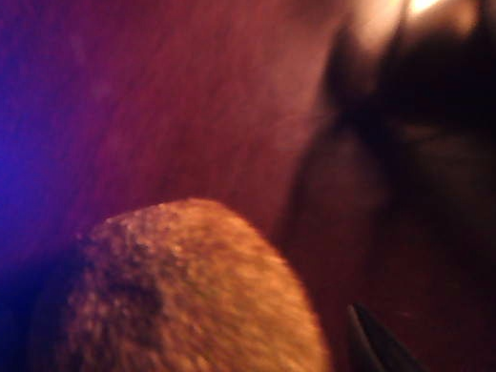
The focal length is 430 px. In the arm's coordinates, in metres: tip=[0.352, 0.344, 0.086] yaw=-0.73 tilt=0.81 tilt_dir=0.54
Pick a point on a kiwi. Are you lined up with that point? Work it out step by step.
Kiwi: at (188, 291)
Spot straight below the gripper: (181, 310)
Offset right in the image ≈ 0.002 m
Offset up in the image ≈ 0.004 m
Image right, in the arm's axes = (cos(yaw), sin(yaw)) = (cos(-0.73), sin(-0.73)) = (0.745, -0.667)
Image up, in the arm's axes = (-sin(yaw), cos(yaw)) = (0.667, 0.745)
Move = offset right × image right + offset up × image up = 0.002 × (0.745, -0.667) + 0.004 × (0.667, 0.745) = (0.004, 0.002) m
Goal = tip + move = (0.352, 0.344) + (0.004, 0.002) = (0.356, 0.346) m
Length of the move = √(0.004² + 0.002²) = 0.004 m
Lined up (within 0.02 m)? 0.004 < 0.02, so yes
